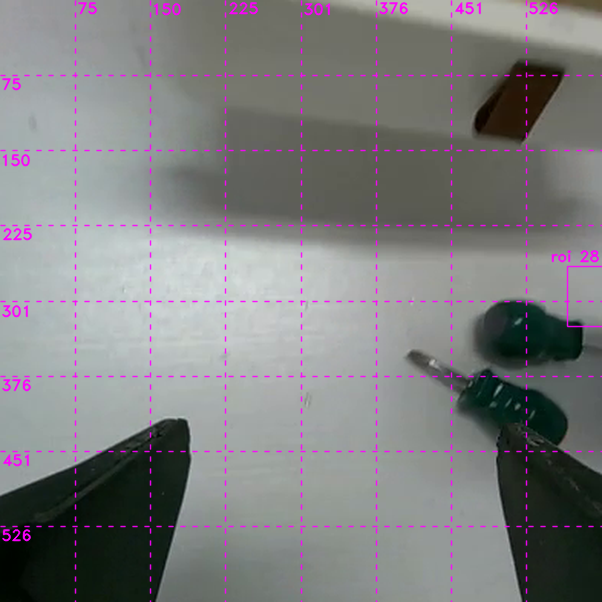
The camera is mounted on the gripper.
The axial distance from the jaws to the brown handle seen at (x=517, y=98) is 5.6 inches.
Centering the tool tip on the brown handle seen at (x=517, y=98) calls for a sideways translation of 2.5 inches right.
